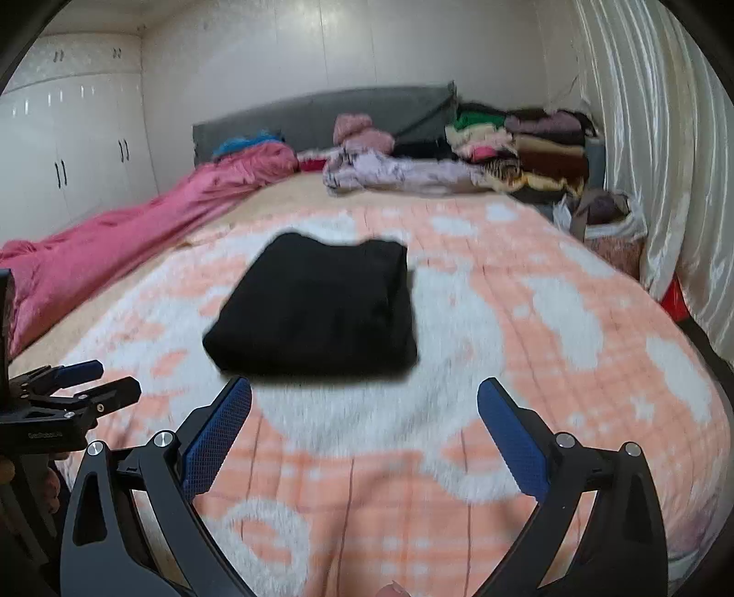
- I'd like to know the distance between the grey headboard at pixel column 320, row 109 and the surface at column 361, row 100. Report lengths in meters.
- approx. 0.31 meters
- Could you figure out which of the grey headboard at pixel column 320, row 109 and the pink quilt at pixel column 137, row 229 is farther away?
- the grey headboard
- distance from camera to the surface at column 467, row 157 (meters)?
- approx. 1.46 meters
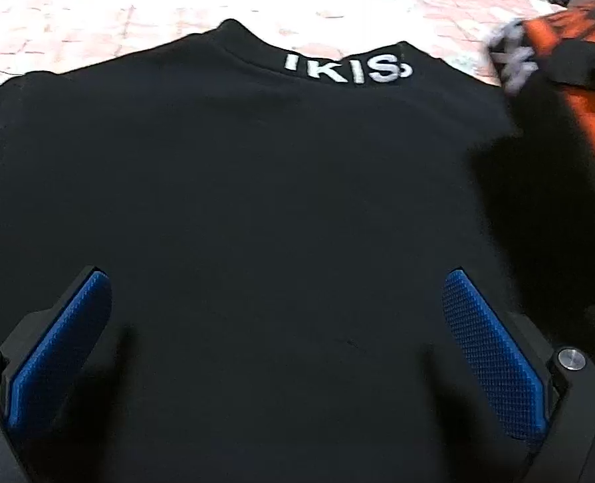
- I'd like to know the distance between the surface at column 90, row 307 and the surface at column 51, row 59. Report lengths in meters.
- approx. 0.20 meters
- Could you figure out which of the surface at column 275, row 441 and the surface at column 51, row 59 is farther away?
- the surface at column 51, row 59
- distance from camera to the surface at column 54, row 473 (meters)?
- approx. 0.09 meters
